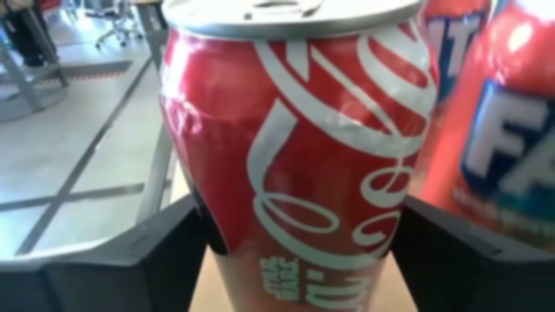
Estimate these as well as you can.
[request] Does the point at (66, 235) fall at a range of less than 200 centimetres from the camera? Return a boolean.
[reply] True
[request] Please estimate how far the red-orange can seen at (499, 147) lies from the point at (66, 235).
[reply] Approx. 171.6 centimetres.
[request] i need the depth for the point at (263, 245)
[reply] Approx. 7.4 centimetres.
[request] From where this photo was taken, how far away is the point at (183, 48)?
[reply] Approx. 6.1 centimetres.
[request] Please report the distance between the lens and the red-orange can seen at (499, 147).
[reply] Approx. 8.6 centimetres.
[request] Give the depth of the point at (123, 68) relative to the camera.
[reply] Approx. 313.6 centimetres.
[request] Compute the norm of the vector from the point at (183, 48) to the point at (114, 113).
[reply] Approx. 264.8 centimetres.
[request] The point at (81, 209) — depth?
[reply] Approx. 149.3 centimetres.
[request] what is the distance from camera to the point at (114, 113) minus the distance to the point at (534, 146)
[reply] Approx. 224.8 centimetres.
